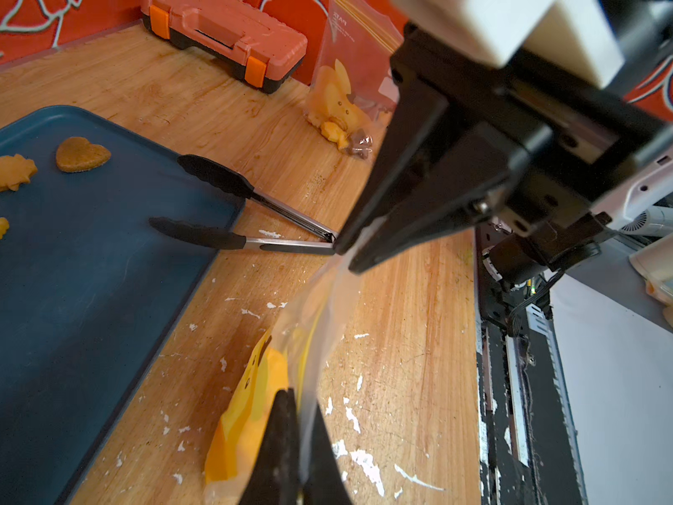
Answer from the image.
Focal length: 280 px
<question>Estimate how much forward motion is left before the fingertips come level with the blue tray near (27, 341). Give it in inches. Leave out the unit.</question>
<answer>4.2</answer>
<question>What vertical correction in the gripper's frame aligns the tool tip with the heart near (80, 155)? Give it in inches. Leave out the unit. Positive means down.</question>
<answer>-1.1</answer>
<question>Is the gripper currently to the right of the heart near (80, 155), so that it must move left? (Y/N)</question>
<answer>Y.</answer>
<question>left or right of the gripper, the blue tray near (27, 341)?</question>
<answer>left</answer>
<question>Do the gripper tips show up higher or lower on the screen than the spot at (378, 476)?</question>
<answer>Higher.</answer>
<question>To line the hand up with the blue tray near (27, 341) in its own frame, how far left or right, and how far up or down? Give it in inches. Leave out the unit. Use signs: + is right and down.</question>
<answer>(-8.6, 3.1)</answer>
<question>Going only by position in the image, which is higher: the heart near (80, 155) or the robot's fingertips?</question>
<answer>The heart near (80, 155).</answer>
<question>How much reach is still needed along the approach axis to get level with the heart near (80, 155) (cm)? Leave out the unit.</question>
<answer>26.8</answer>
